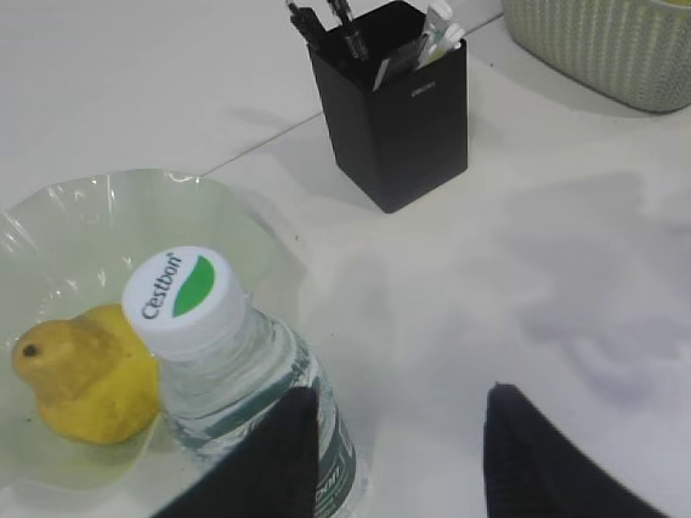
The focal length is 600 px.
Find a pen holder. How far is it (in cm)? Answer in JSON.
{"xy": [397, 136], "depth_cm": 38.0}
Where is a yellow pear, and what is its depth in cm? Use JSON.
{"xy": [90, 370], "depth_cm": 29.5}
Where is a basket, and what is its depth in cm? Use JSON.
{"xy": [640, 51], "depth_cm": 41.5}
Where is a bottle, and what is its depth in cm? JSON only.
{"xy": [231, 358], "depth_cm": 18.7}
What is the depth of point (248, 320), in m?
0.189
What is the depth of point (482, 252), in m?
0.396
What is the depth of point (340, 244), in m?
0.415
